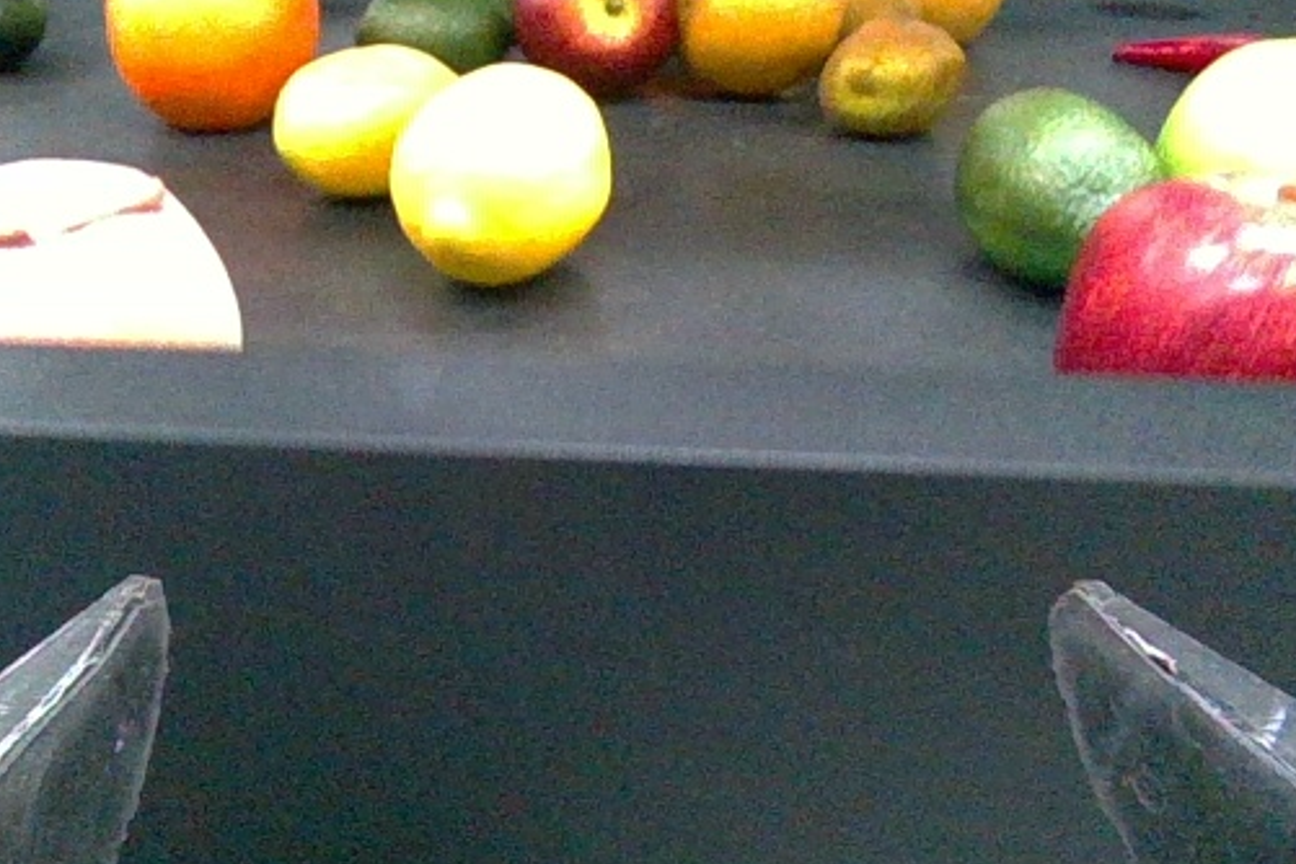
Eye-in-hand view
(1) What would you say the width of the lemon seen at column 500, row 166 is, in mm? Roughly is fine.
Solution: 79
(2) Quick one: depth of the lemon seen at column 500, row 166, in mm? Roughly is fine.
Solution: 322
